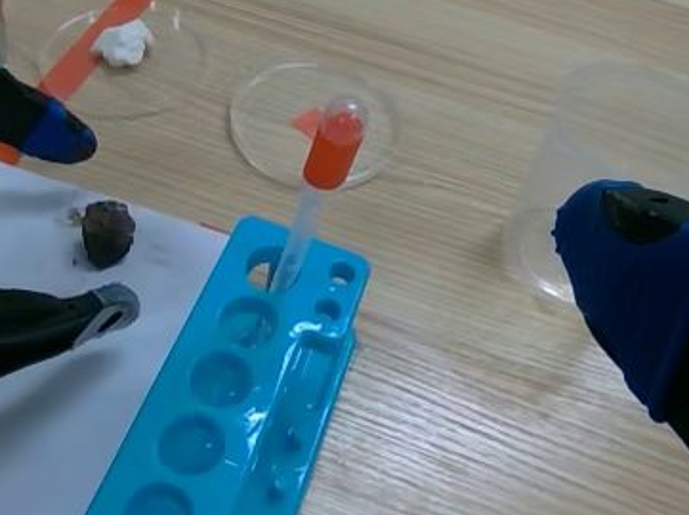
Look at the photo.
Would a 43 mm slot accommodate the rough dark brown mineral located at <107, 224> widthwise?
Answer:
Yes.
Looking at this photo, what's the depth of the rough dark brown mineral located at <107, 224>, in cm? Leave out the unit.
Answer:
32.4
